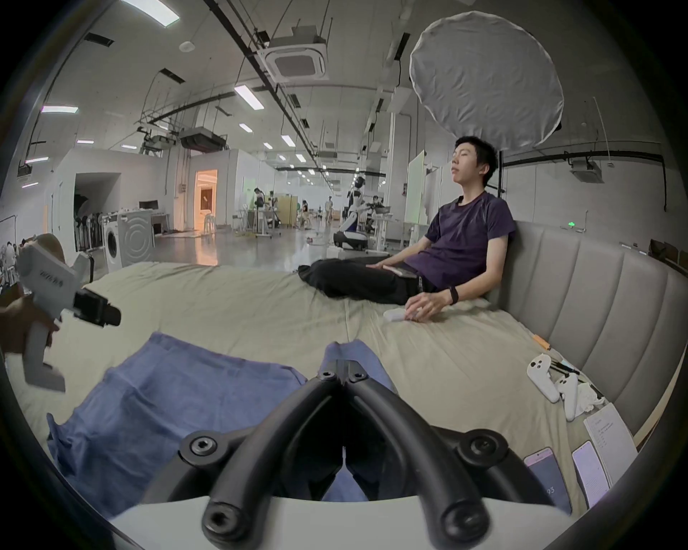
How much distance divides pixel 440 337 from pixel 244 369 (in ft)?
1.52

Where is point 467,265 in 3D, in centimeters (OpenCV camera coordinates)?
(46.8, -3.9, 68.0)

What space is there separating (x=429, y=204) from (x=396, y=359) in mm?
3764

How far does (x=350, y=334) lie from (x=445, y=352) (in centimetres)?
23.6

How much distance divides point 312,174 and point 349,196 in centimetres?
358.3

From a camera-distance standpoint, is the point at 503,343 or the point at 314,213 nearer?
the point at 503,343

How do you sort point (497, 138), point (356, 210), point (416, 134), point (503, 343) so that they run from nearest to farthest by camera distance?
point (503, 343) < point (497, 138) < point (356, 210) < point (416, 134)

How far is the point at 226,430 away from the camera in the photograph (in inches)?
7.77

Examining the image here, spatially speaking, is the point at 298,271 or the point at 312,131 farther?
the point at 312,131

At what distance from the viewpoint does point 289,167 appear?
263.18 inches

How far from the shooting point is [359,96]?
4.71m

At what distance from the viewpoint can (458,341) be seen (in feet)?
1.51

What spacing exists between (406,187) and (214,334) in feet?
19.43

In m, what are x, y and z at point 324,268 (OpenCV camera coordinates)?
(-0.067, -0.022, 0.671)

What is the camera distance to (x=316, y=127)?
630.8cm

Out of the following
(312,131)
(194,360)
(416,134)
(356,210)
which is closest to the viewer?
(194,360)

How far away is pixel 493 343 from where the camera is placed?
439mm

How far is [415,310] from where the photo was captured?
1.821 ft

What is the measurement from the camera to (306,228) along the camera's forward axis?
6784 millimetres

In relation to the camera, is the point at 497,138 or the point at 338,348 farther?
the point at 497,138

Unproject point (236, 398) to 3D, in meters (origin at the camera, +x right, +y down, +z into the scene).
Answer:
(-0.173, 0.198, 0.258)

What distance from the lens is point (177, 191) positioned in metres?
5.18

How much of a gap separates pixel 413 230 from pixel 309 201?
4078mm
